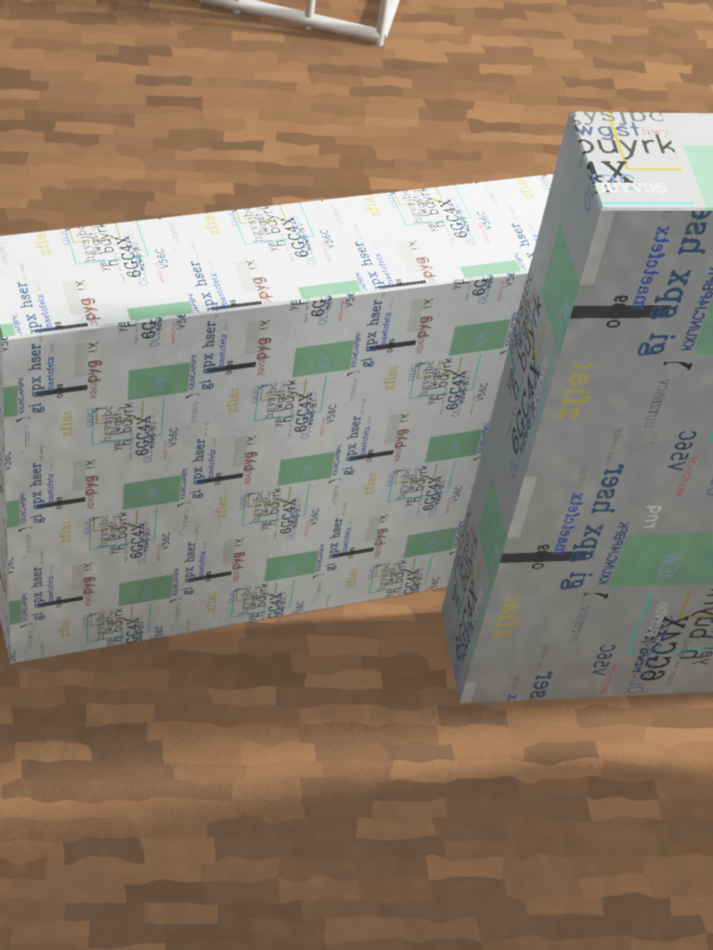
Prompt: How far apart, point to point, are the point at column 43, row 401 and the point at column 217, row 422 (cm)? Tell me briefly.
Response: approx 7.5 cm

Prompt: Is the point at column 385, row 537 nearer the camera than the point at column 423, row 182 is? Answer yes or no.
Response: Yes.

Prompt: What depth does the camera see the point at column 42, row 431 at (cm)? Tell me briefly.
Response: It's about 72.9 cm away.

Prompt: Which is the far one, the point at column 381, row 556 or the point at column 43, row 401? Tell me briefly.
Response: The point at column 381, row 556 is deeper.

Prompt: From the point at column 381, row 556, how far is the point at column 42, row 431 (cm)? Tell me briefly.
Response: approx 19.3 cm

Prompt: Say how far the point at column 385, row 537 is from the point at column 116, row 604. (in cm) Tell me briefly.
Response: About 12.3 cm.

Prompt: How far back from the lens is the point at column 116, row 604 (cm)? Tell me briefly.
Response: The depth is 82.7 cm.

